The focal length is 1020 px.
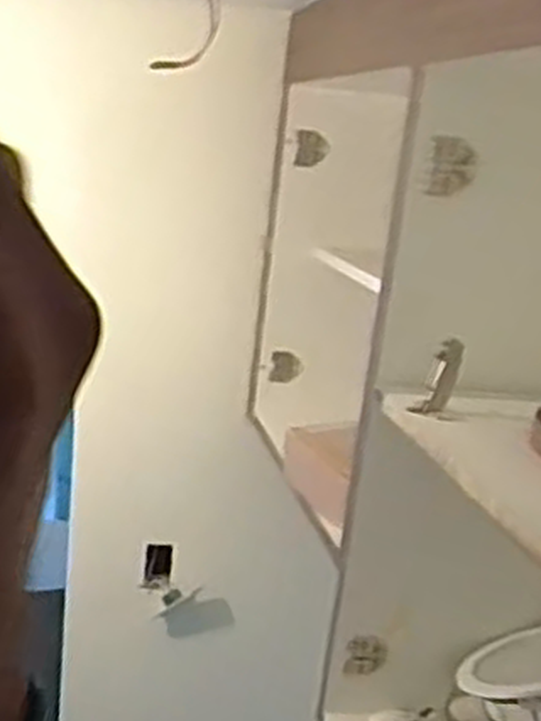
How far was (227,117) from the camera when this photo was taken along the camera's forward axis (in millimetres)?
1673

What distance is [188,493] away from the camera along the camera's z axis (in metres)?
2.093

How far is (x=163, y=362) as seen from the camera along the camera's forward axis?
1931 mm

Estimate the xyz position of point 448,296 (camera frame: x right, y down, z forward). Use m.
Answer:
(0.182, -0.059, 1.109)

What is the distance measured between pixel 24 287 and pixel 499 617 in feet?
3.434

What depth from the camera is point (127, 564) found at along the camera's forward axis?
7.754 feet

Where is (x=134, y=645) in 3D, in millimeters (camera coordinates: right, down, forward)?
(-344, 723, 2486)

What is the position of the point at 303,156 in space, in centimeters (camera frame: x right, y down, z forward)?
(4.6, -30.4, 168.0)

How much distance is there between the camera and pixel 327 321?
170.7 centimetres

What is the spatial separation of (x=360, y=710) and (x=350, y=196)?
80.1 centimetres

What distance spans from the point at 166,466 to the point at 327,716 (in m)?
0.957

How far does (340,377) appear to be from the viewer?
171.2 centimetres

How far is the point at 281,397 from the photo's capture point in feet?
5.866

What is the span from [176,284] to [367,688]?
87.3 centimetres

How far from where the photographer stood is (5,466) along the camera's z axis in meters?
0.180

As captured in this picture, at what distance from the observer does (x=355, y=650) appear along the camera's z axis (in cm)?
117.9

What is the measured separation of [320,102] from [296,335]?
1.166ft

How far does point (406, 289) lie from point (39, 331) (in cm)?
94.8
